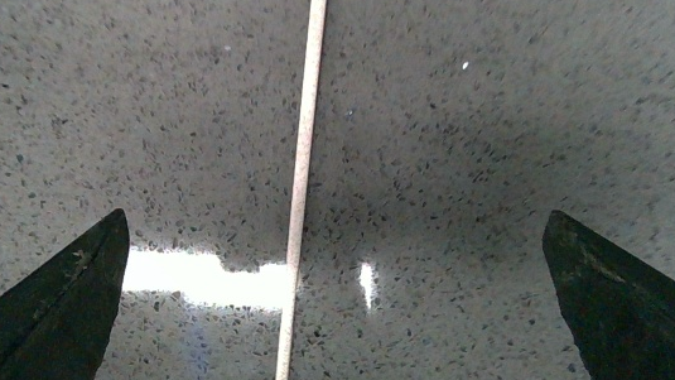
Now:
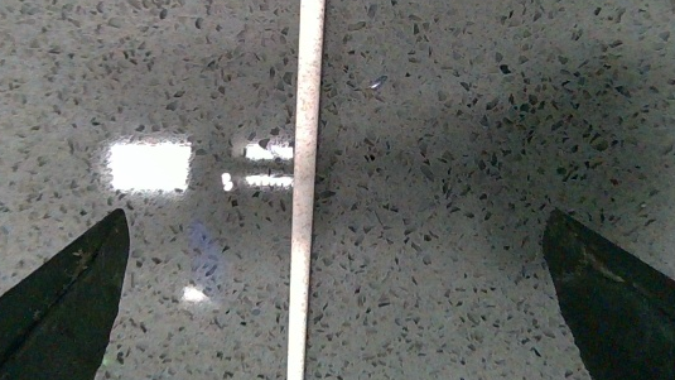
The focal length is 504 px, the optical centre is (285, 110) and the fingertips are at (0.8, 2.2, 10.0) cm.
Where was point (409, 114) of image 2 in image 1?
[372, 132]
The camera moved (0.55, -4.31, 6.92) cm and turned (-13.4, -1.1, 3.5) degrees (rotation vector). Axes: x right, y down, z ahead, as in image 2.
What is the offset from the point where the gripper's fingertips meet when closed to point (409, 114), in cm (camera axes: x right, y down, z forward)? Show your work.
In image 1: (372, 132)
Lens distortion: small
Without the rotation = (372, 132) rotated by (13.4, 1.1, -3.5) degrees = (381, 7)
Shift in y = 7 - 114 = -107 px
Pixels from centre = 7 - 110 = -103 px
Depth = (focal length · move down - pixels from centre · move ahead) / shift = (504 · (-4.31) - (-103) · 6.92) / (-107) = (-2172.24 - (-712.76)) / (-107) = -1459.48 / (-107) = 13.6 cm
Right of the camera = (x - centre x) · depth / focal length = (409 - 285) · 13.6 / 504 = 3.3 cm
Down from the camera = (y - centre y) · depth / focal length = (114 - 110) · 13.6 / 504 = 0.1 cm
Offset = (right, down, depth) - fingertips = (3.3, 0.1, 13.6) - (0.8, 2.2, 10.0) = (2.5, -2.1, 3.6) cm
Between the fingers? no
